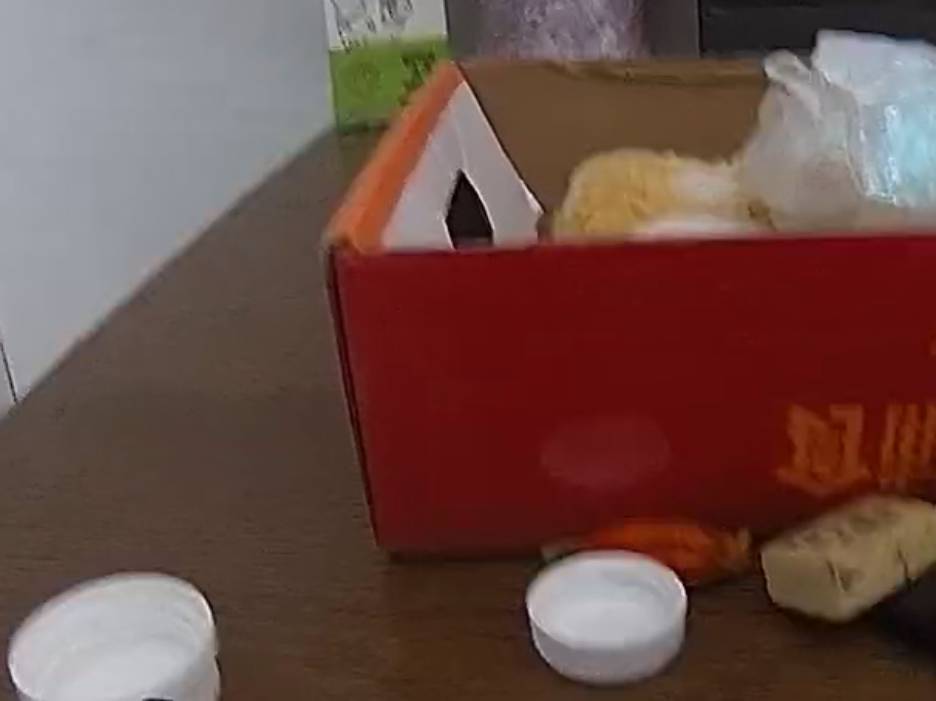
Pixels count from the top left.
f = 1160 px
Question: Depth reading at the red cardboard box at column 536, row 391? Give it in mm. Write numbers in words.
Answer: Two hundred twenty-six millimetres.

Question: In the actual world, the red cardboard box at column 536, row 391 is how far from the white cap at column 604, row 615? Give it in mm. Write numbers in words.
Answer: Forty-six millimetres.

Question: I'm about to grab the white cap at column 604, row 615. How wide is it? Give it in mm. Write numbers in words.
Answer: Twenty-nine millimetres.

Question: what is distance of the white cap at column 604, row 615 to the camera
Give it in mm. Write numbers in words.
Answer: Two hundred sixteen millimetres.

